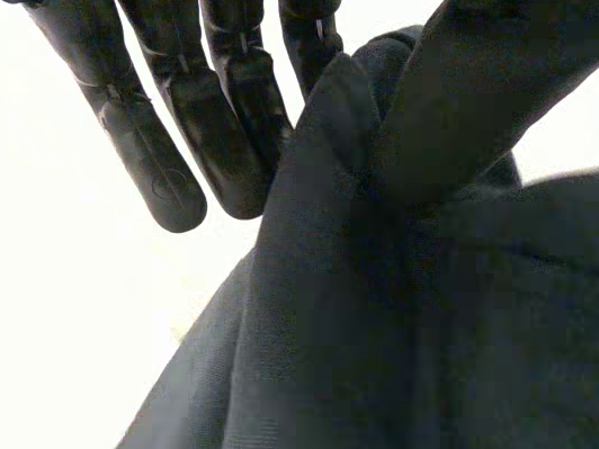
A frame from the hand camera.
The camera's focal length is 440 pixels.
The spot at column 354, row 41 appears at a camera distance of 55.8 cm.
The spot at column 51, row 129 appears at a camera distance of 57.1 cm.
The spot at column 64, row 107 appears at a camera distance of 57.0 cm.
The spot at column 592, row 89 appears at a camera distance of 55.7 cm.
